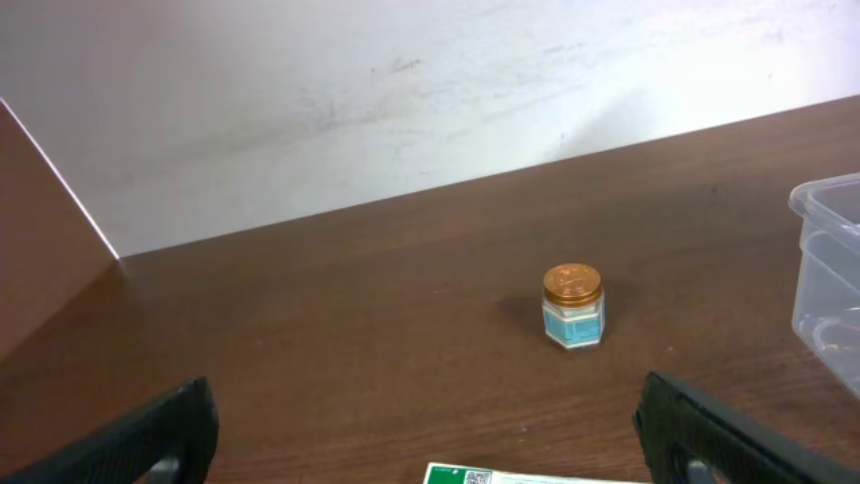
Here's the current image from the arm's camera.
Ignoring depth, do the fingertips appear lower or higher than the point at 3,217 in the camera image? lower
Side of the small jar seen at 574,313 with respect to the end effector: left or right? right
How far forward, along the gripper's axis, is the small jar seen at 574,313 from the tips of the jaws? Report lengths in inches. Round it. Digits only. 7
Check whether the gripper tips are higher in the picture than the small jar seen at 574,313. no
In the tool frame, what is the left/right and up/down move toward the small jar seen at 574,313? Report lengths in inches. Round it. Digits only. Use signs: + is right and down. (4, 4)
